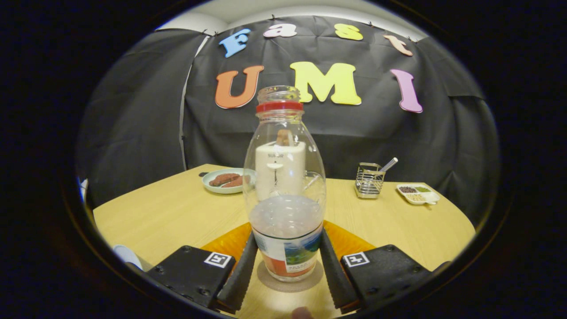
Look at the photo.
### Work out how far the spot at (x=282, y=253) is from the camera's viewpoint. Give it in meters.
About 0.10 meters

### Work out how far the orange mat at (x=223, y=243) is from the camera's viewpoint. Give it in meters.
About 0.09 meters

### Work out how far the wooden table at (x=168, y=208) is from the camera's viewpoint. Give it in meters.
About 0.29 meters

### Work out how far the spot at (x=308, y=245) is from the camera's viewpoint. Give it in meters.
About 0.10 meters

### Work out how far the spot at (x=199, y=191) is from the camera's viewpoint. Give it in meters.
About 0.40 meters

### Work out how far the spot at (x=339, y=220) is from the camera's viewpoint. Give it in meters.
About 0.28 meters

